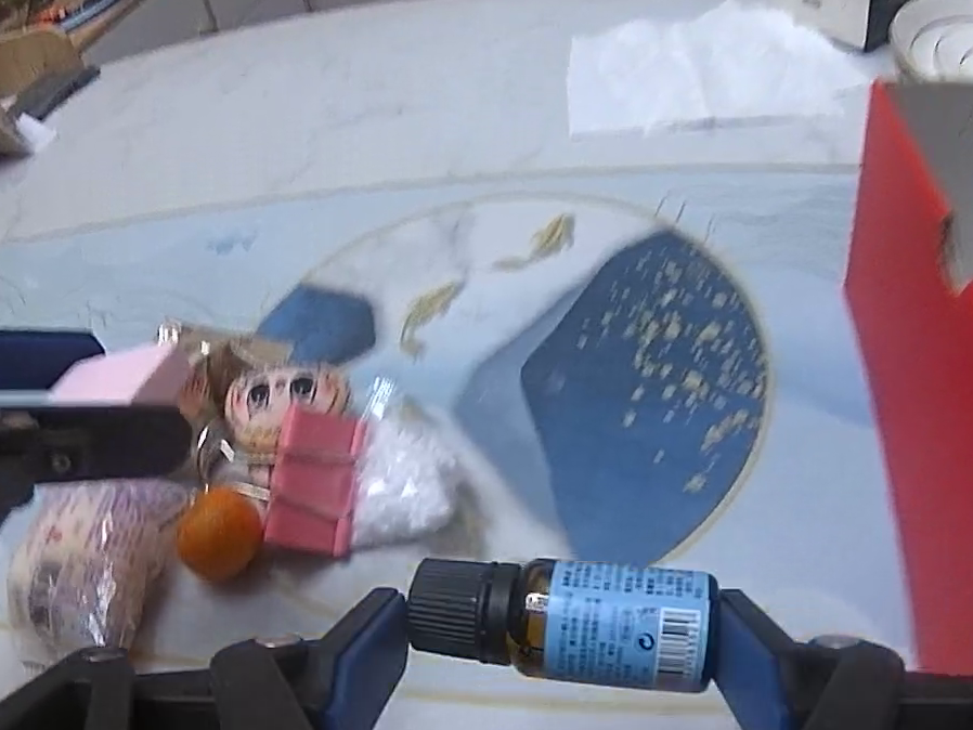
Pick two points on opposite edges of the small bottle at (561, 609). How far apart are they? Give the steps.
True size ≈ 2.2 cm
Endpoints: (556, 679), (565, 562)
Size in the image = √((565 - 556)² + (679 - 562)²) = 117 px
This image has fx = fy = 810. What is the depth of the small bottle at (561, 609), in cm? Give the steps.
Depth = focal length · true size / size in the image = 810 · 2.2 / 117 = 15.2 cm
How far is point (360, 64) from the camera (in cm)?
57.3
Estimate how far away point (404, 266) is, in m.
0.40
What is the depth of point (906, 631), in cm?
24.6
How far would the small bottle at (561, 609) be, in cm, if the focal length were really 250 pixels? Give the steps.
Depth = focal length · true size / size in the image = 250 · 2.2 / 117 = 4.7 cm
